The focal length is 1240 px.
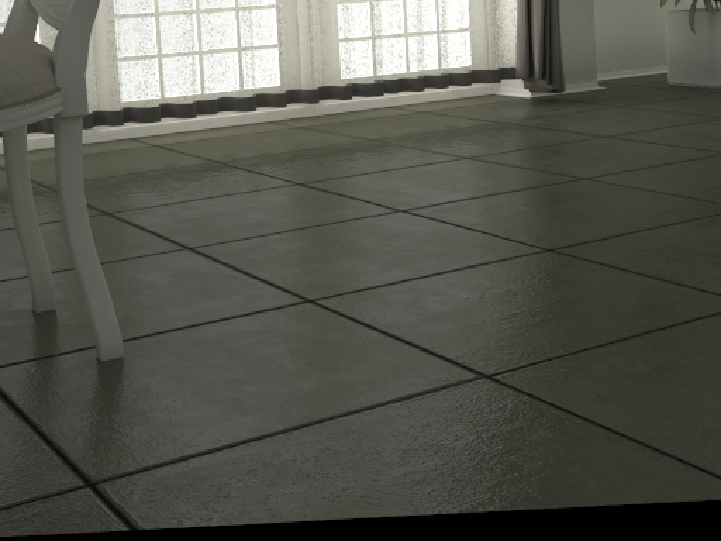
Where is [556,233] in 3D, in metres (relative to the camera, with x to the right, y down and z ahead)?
(0.45, -0.08, 2.88)

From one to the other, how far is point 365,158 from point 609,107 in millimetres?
1426

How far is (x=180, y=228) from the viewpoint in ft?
10.5

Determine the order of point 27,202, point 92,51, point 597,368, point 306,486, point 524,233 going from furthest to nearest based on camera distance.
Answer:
point 92,51
point 524,233
point 27,202
point 597,368
point 306,486

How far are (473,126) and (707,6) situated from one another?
141 centimetres

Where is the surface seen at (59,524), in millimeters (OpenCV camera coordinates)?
(-350, 291, 1555)

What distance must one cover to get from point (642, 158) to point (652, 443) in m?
2.29

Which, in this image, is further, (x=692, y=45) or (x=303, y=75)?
(x=692, y=45)

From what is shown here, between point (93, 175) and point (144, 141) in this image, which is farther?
point (144, 141)

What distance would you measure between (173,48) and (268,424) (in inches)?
123

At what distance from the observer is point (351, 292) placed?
2.49 m

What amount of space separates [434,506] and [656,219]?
1611mm

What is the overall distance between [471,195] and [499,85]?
8.43 ft

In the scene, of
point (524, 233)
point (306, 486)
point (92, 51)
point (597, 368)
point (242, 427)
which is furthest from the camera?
point (92, 51)

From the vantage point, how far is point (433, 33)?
5.26 metres

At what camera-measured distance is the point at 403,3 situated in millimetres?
5193

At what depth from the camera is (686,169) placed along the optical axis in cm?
358

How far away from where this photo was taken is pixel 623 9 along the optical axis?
6.23 metres

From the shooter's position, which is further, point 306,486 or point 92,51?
point 92,51

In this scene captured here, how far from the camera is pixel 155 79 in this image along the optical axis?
4654mm

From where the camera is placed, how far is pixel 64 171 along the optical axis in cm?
209

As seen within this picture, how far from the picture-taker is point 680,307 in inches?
87.9

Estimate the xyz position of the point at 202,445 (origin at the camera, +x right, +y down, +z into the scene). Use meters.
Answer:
(-0.21, 0.23, 1.76)
